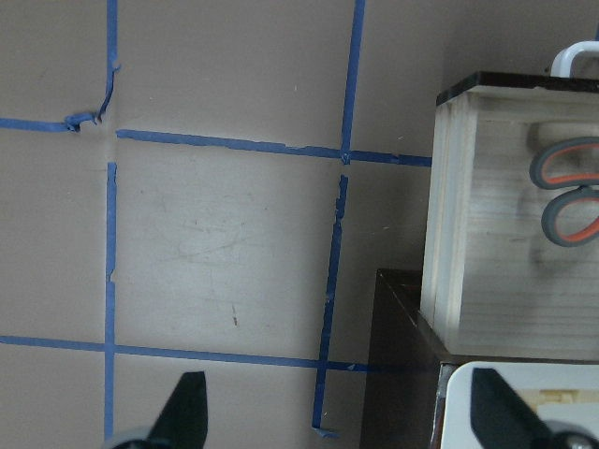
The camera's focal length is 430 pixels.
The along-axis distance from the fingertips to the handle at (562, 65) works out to 8.5 in.
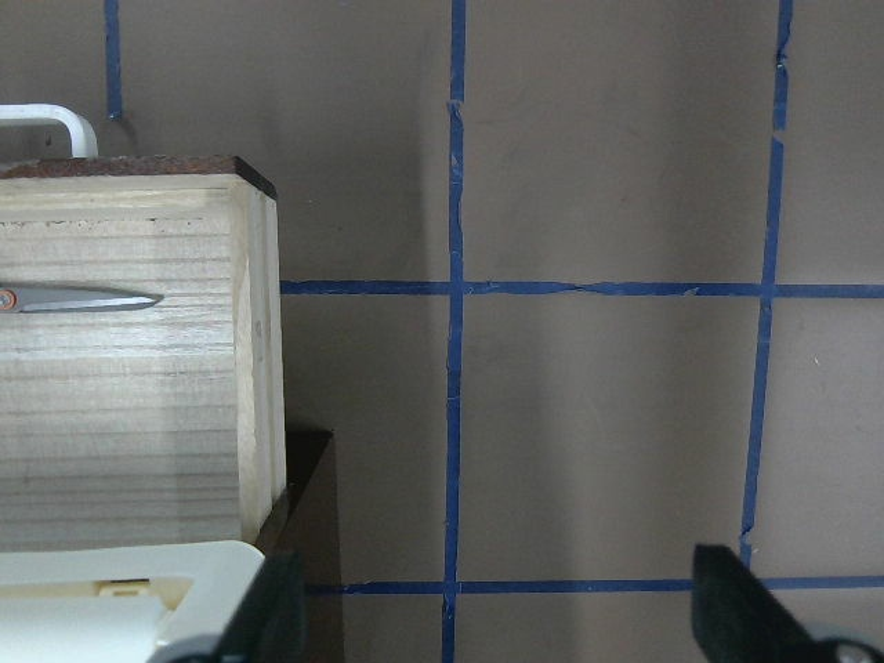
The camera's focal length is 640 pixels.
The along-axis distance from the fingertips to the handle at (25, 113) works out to 7.0 in.
